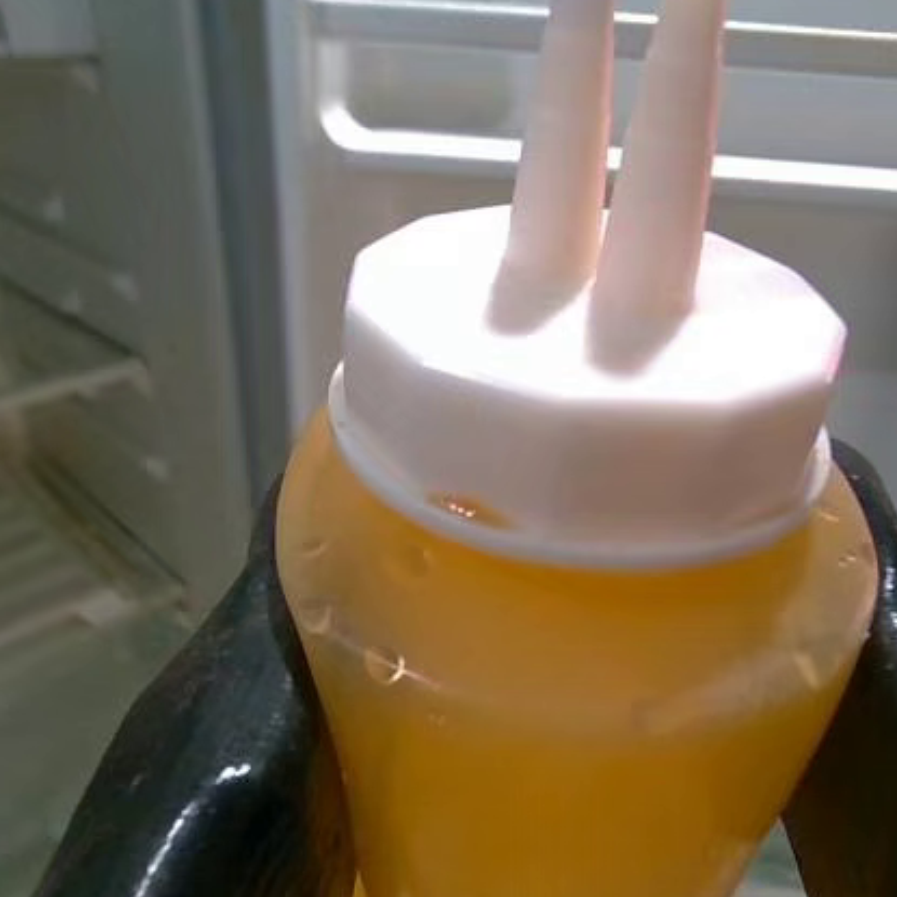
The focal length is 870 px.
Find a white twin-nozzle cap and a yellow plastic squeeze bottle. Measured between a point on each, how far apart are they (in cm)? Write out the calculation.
White twin-nozzle cap: pixel (630, 385), depth ~ 5.6 cm
Yellow plastic squeeze bottle: pixel (576, 547), depth ~ 5.8 cm
Offset in the image plane ~ 1.1 cm
Depth offset = 5.8 - 5.6 = 0.2 cm
Distance = sqrt(offset in the image plane**2 + depth offset**2) = sqrt(1.1**2 + 0.2**2) = 1.1 cm
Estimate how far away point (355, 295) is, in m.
0.063
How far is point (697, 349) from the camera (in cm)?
5.9
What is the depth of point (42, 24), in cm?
39.6
